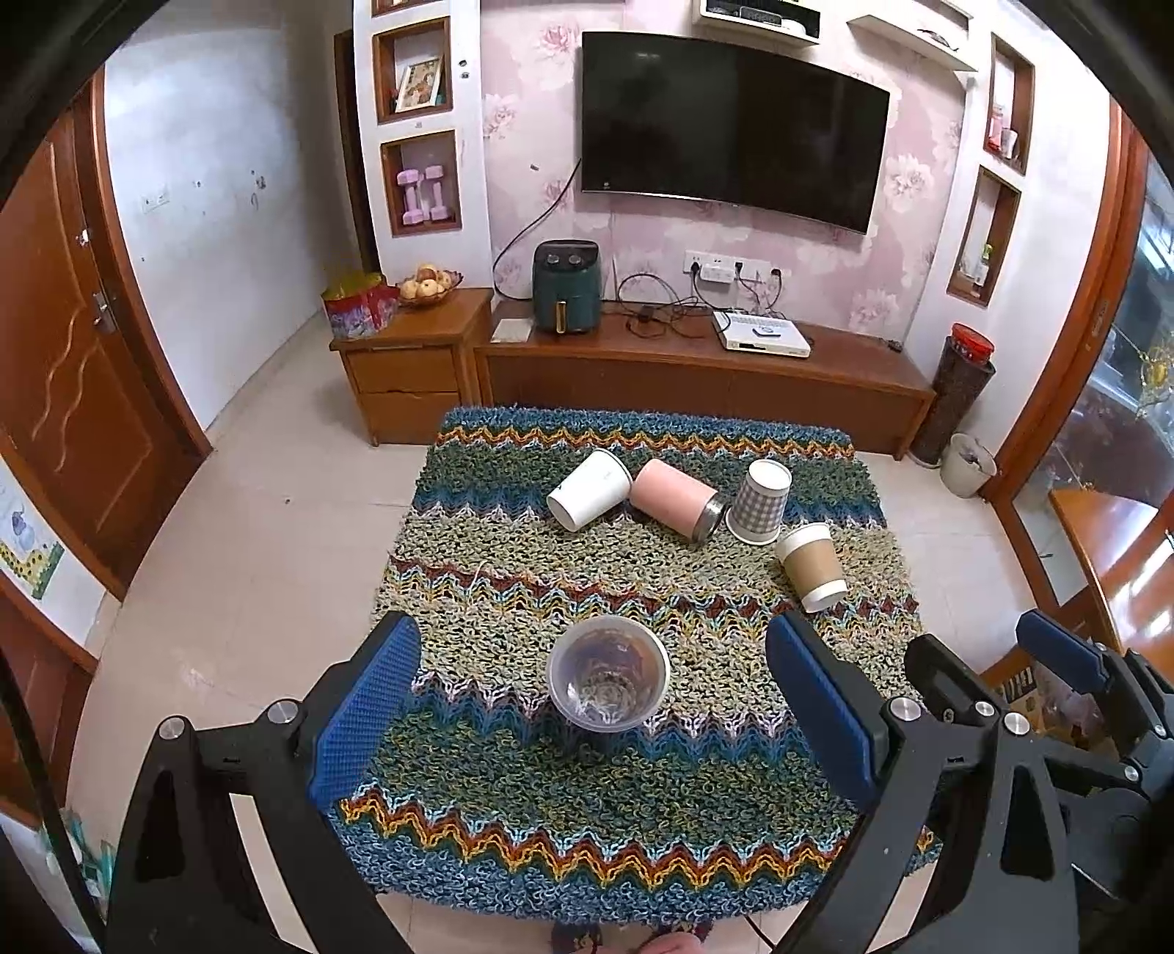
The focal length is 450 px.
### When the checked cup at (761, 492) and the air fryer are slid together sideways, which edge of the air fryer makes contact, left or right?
right

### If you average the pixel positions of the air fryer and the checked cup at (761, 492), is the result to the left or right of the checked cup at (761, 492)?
left

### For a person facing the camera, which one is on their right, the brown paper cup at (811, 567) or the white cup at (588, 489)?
the white cup

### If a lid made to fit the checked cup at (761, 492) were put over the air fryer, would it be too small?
yes

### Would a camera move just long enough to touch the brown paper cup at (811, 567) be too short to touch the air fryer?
yes

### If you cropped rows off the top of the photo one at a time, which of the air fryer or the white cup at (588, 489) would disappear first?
the air fryer

